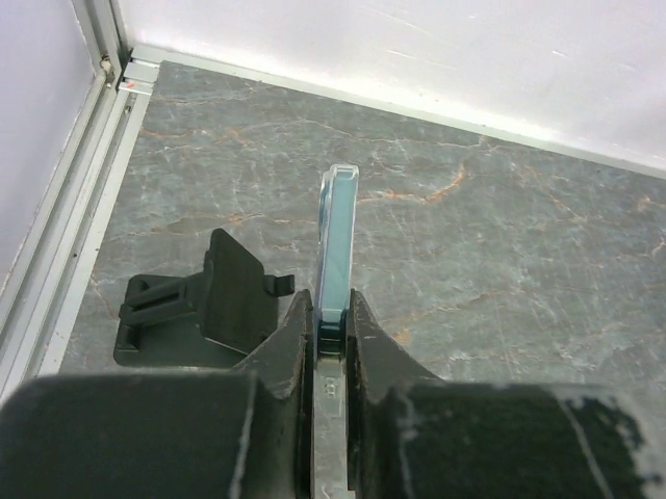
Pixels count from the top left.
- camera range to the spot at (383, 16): 41.1 cm
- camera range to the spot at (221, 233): 24.3 cm
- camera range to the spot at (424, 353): 36.1 cm
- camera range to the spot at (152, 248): 33.8 cm
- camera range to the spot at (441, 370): 35.8 cm
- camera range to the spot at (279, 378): 7.5 cm
